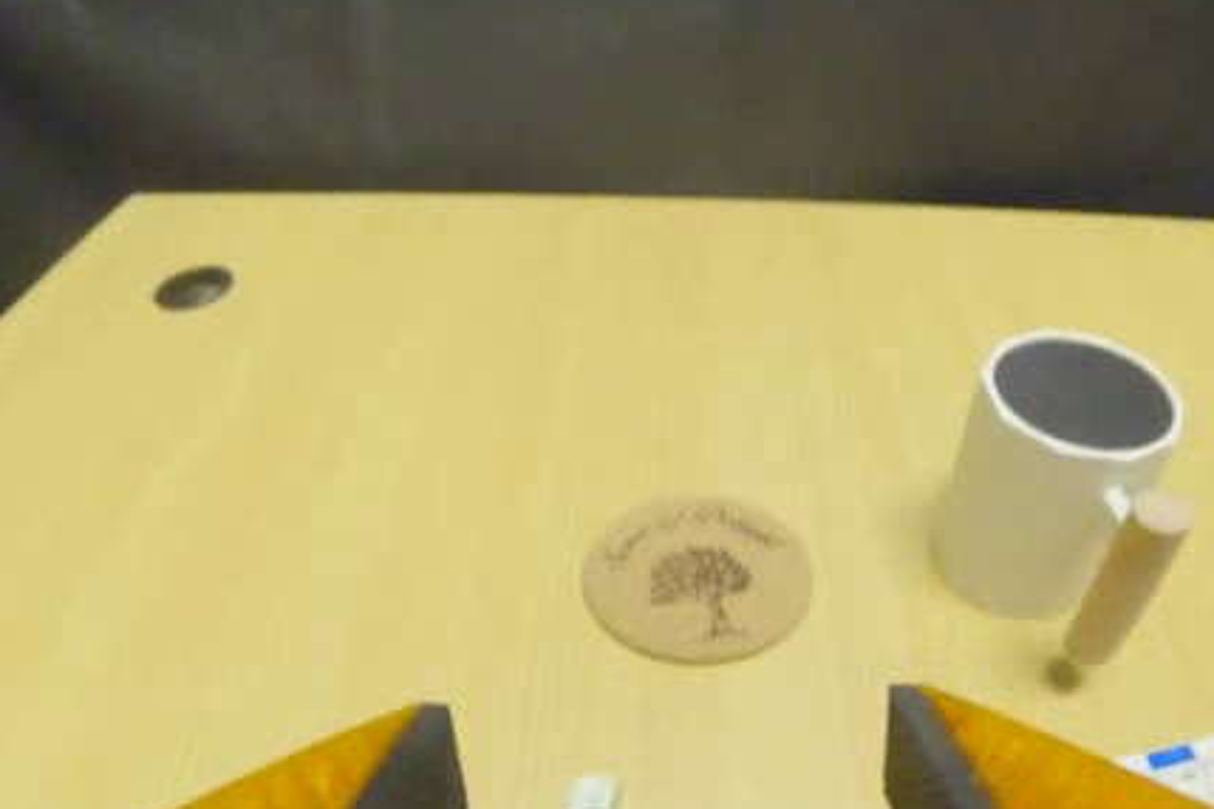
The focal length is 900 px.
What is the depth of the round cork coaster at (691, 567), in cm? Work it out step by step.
Actual size ≈ 10.4 cm
Opposite edges: (584, 578), (810, 578)
Apparent size = 810 - 584 = 226 px
Depth = focal length · actual size / apparent size = 900 · 10.4 / 226 = 41.4 cm
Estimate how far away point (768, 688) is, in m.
0.344
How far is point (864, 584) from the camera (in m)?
0.397
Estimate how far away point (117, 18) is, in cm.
74.1
